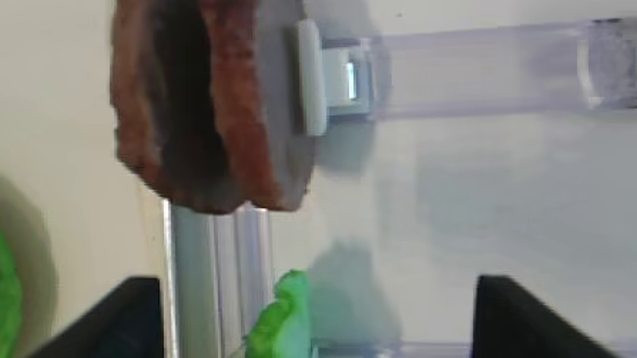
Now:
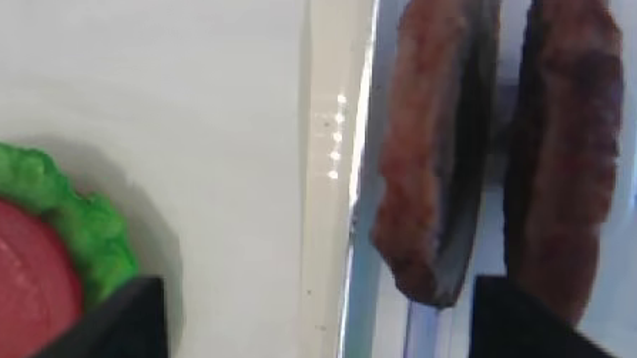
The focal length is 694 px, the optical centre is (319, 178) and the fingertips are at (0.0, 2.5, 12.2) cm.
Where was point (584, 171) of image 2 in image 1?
[234, 74]
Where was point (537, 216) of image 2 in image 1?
[218, 114]
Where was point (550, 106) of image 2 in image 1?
[209, 34]
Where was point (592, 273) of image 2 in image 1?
[267, 152]
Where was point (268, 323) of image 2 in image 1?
[125, 270]
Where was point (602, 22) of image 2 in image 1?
out of view
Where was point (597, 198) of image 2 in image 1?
[247, 92]
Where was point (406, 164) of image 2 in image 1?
[123, 93]
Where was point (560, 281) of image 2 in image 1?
[247, 161]
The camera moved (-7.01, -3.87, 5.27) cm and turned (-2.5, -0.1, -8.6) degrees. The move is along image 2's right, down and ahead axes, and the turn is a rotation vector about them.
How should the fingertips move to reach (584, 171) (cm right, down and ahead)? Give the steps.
Match in image 1: (234, 74)
Lens distortion: small
Corrected for the turn = (234, 74) rotated by (2.5, 0.1, 8.6) degrees = (253, 31)
Disparity in x = 253 - 584 = -331 px
Pixels from centre = 253 - 319 = -66 px
Depth = (focal length * move right - pixels from centre * move ahead) / disparity = (694 * (-7.01) - (-66) * 5.27) / (-331) = (-4864.94 - (-347.82)) / (-331) = -4517.12 / (-331) = 13.6 cm
Right of the camera = (x - centre x) * depth / focal length = (584 - 319) * 13.6 / 694 = 5.2 cm
Down from the camera = (y - centre y) * depth / focal length = (171 - 178) * 13.6 / 694 = -0.1 cm
From the fingertips = (right, down, depth) - fingertips = (5.2, -0.1, 13.6) - (0.0, 2.5, 12.2) = (5.2, -2.6, 1.4) cm
Between the fingers? no
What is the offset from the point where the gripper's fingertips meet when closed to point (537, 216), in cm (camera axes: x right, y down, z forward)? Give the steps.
Match in image 1: (218, 114)
Lens distortion: small
Corrected for the turn = (218, 114) rotated by (2.5, 0.1, 8.6) degrees = (232, 69)
Disparity in x = 232 - 537 = -305 px
Pixels from centre = 232 - 319 = -87 px
Depth = (focal length * move right - pixels from centre * move ahead) / disparity = (694 * (-7.01) - (-87) * 5.27) / (-305) = (-4864.94 - (-458.49)) / (-305) = -4406.45 / (-305) = 14.4 cm
Right of the camera = (x - centre x) * depth / focal length = (537 - 319) * 14.4 / 694 = 4.5 cm
Down from the camera = (y - centre y) * depth / focal length = (216 - 178) * 14.4 / 694 = 0.8 cm
From the fingertips = (right, down, depth) - fingertips = (4.5, 0.8, 14.4) - (0.0, 2.5, 12.2) = (4.5, -1.7, 2.2) cm
Between the fingers? no
